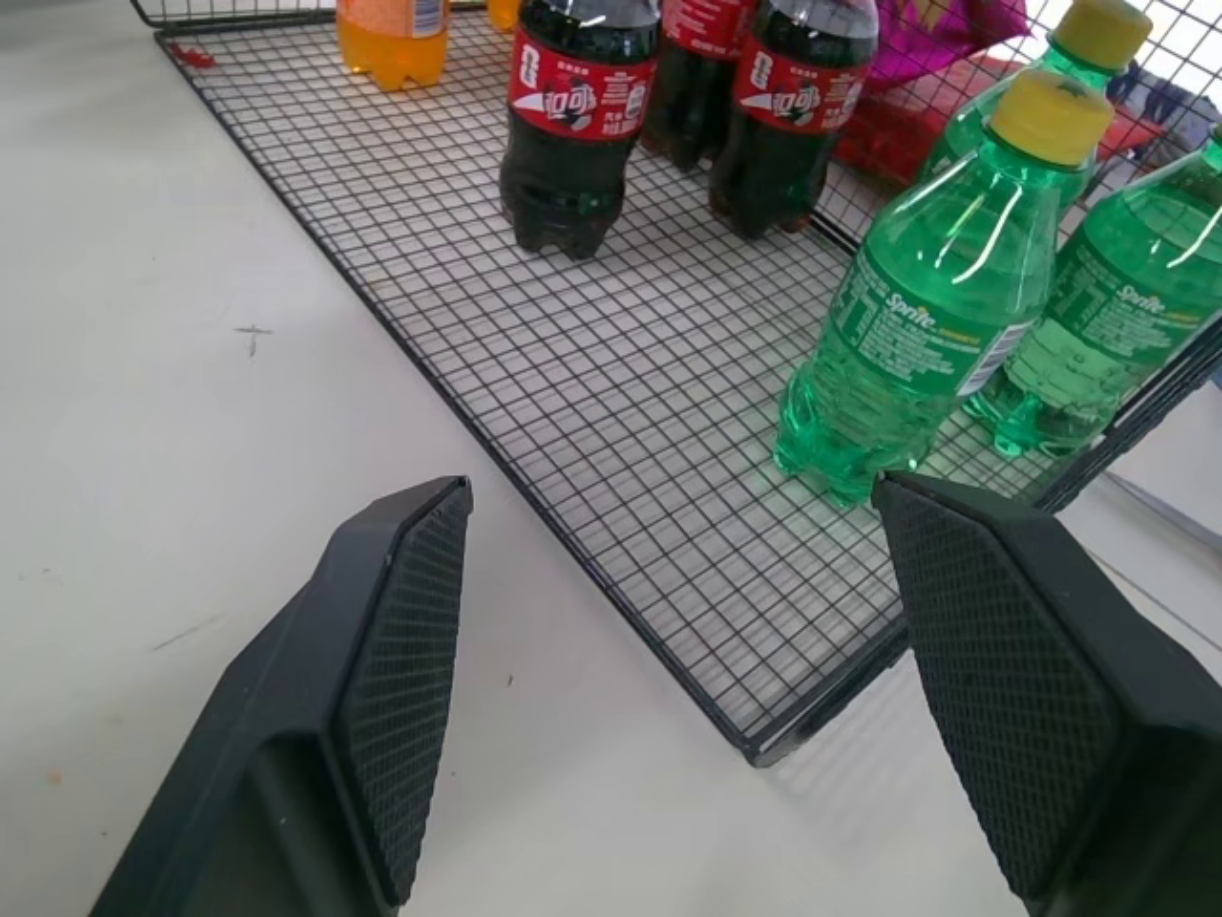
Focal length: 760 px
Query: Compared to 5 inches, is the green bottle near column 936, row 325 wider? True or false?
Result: False
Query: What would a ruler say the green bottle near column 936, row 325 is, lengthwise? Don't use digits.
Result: Six inches
